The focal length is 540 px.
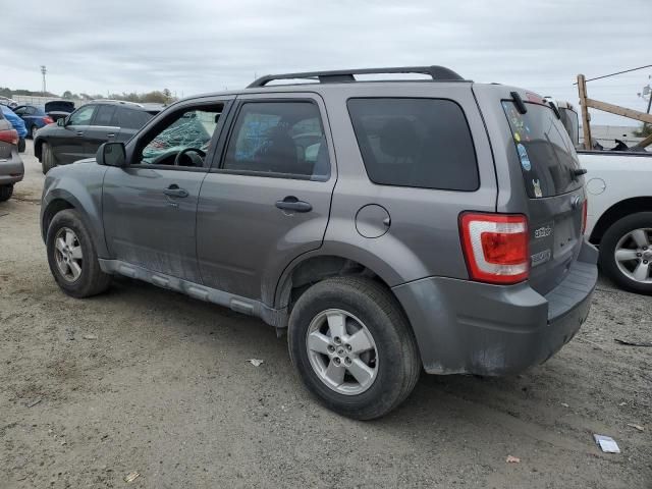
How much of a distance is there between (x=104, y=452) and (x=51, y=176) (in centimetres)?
302

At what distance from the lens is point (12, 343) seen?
3.87 meters

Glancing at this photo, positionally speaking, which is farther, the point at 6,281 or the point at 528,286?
the point at 6,281

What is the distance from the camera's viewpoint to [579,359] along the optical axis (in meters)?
3.97

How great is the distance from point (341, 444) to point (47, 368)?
81.1 inches

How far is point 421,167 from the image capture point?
274 centimetres

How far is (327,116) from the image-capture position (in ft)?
10.2

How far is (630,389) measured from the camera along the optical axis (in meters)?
3.56

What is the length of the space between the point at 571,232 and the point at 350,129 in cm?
147

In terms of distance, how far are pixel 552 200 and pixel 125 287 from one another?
3936 millimetres

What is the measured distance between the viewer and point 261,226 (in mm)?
3262

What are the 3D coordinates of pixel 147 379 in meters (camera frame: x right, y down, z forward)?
(-1.15, 0.87, 3.44)

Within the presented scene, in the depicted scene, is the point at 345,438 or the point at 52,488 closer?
the point at 52,488

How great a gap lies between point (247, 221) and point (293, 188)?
40cm

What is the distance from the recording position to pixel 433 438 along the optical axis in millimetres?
2953

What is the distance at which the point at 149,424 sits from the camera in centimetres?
296

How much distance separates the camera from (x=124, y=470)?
2.59 metres

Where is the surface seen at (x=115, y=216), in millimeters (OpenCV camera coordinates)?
(-1666, -222, 4246)

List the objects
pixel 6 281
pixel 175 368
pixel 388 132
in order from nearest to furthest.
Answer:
1. pixel 388 132
2. pixel 175 368
3. pixel 6 281

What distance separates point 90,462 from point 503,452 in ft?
6.93

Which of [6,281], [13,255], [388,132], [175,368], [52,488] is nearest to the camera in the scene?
[52,488]

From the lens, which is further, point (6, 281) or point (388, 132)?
point (6, 281)

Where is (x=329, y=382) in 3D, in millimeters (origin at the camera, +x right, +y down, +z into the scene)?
(21, 799, 3105)
